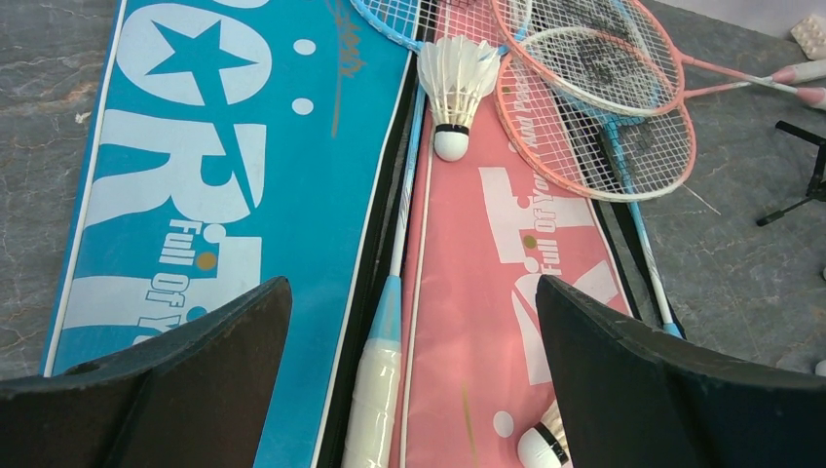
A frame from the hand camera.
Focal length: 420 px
Which way, up or down in the image, would the pink bag at pixel (503, 229) have to slide to end up at the white shuttlecock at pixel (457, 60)?

up

Horizontally in the frame, is the pink bag at pixel (503, 229) to the right or left of the hand?

right

Which side of the frame must the white shuttlecock be shifted toward so it is in line with the gripper?

left

